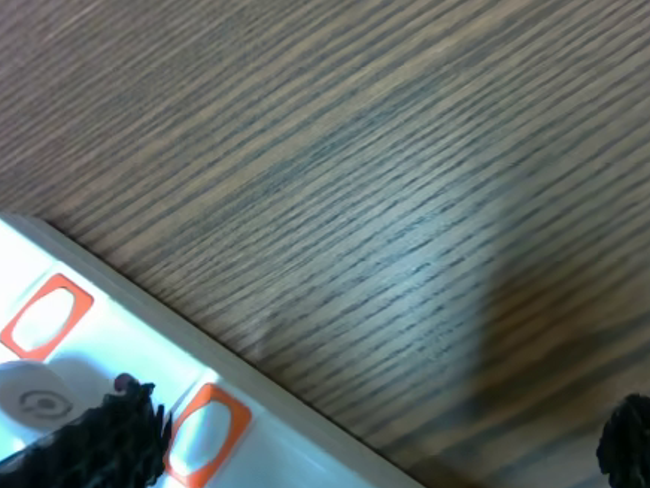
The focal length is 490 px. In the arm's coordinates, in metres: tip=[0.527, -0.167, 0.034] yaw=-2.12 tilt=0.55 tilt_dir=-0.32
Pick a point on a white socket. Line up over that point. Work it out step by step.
White socket: at (109, 346)
Where the gripper would land: (418, 378)
Error right in the image ≈ -0.078 m
Error up in the image ≈ 0.009 m
Image right, in the arm's axes = (cos(yaw), sin(yaw)) = (cos(-2.12), sin(-2.12)) = (-0.522, -0.853)
Image up, in the arm's axes = (-sin(yaw), cos(yaw)) = (0.853, -0.522)
Move = error right × image right + error up × image up = -0.078 × (-0.522, -0.853) + 0.009 × (0.853, -0.522) = (0.048, 0.062) m
New position = tip + move = (0.527, -0.167) + (0.048, 0.062) = (0.575, -0.105) m
Distance to move = √(0.048² + 0.062²) = 0.078 m
Already lined up (within 0.02 m)? 0.078 ≥ 0.02, so no
